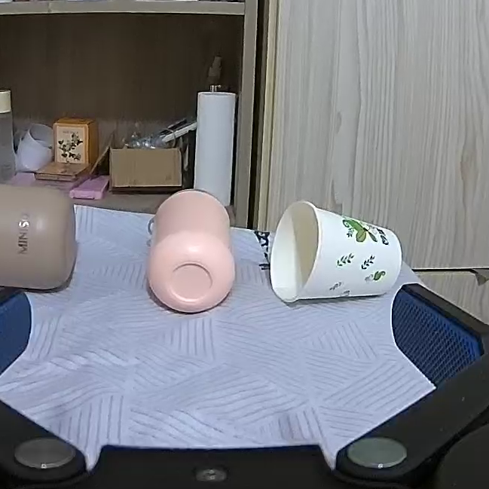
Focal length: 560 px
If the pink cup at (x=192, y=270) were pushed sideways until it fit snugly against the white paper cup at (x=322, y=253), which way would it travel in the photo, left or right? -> right
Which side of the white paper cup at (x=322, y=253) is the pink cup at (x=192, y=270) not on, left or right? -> right
